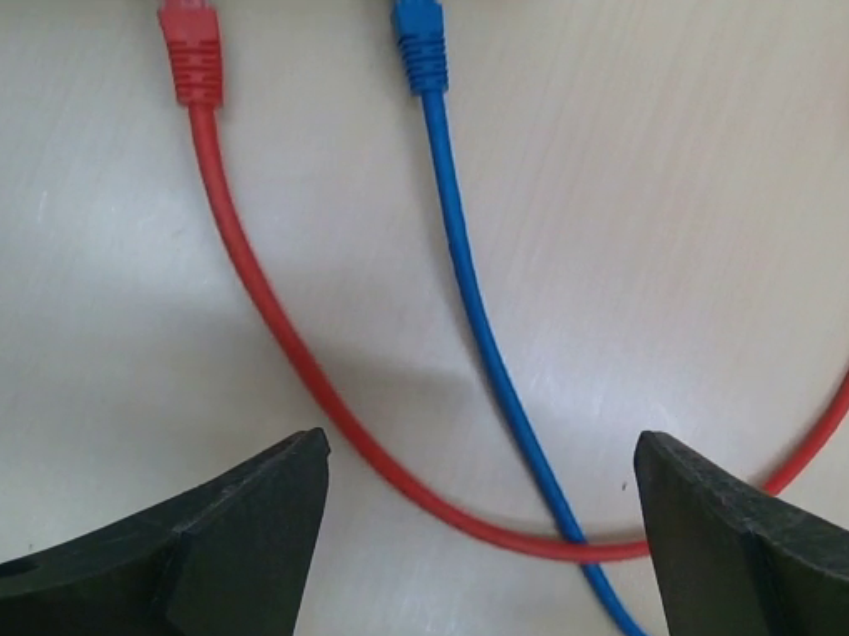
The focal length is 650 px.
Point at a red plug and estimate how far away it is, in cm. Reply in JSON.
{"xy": [189, 17], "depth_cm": 15.6}
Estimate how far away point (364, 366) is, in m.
0.194
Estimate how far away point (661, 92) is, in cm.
22.0
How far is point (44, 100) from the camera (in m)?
0.162
